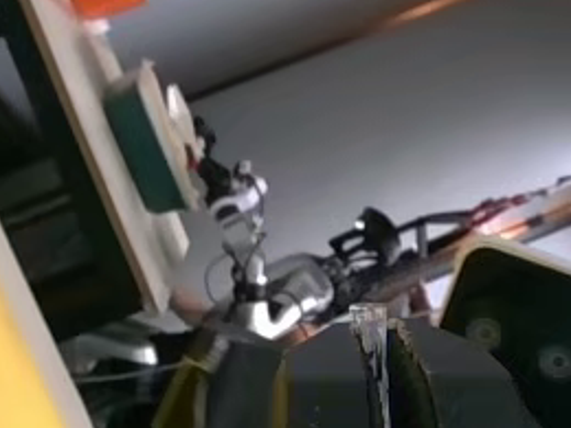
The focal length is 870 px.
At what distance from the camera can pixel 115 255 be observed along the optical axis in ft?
3.82

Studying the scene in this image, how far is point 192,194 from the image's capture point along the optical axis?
4.916 feet

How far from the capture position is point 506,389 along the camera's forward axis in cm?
7.5

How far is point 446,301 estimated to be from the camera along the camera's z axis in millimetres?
211

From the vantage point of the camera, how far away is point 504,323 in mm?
204

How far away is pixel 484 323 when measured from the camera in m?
0.21
